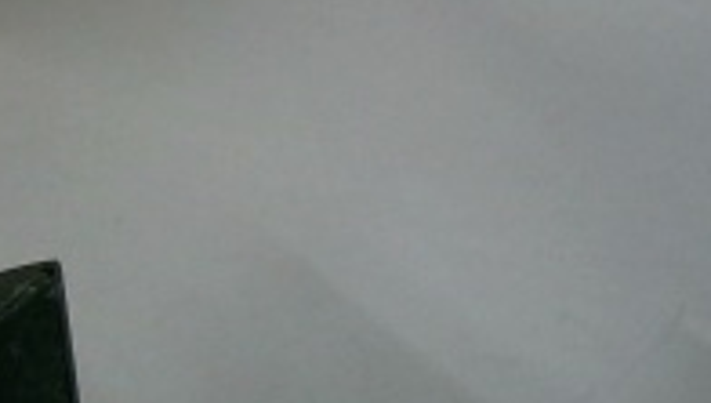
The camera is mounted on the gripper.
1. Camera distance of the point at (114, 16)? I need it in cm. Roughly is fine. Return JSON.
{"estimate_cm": 17}
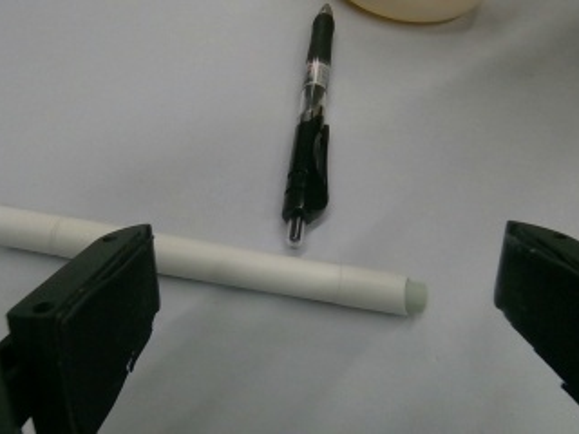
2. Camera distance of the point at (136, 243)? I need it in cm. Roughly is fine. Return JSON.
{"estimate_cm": 8}
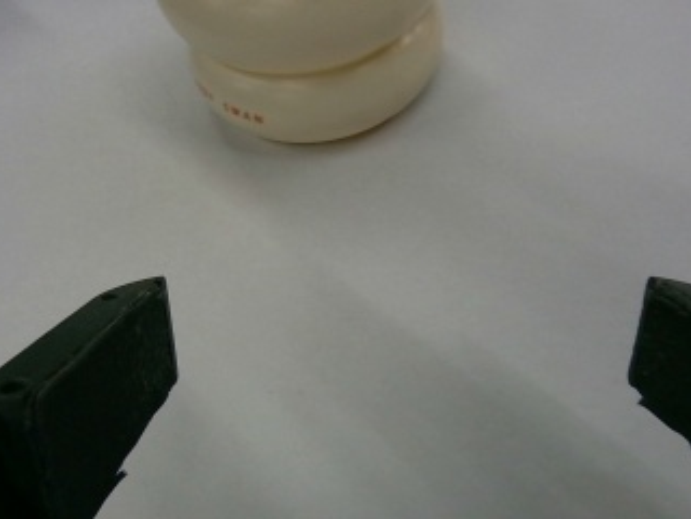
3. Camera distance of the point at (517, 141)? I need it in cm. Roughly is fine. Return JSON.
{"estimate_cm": 18}
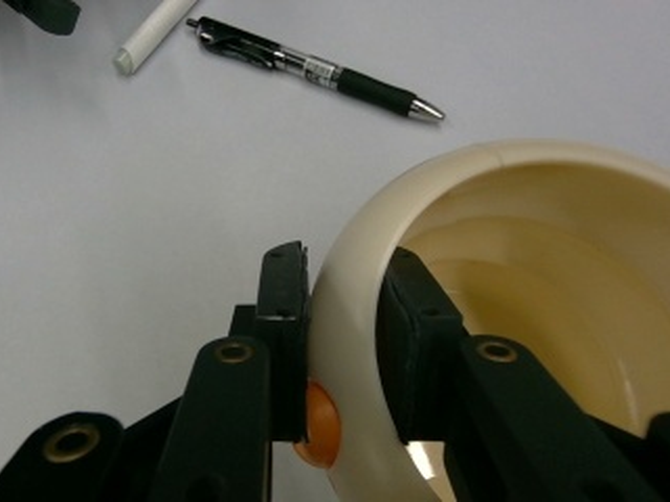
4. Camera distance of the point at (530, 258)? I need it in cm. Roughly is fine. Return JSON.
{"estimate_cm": 15}
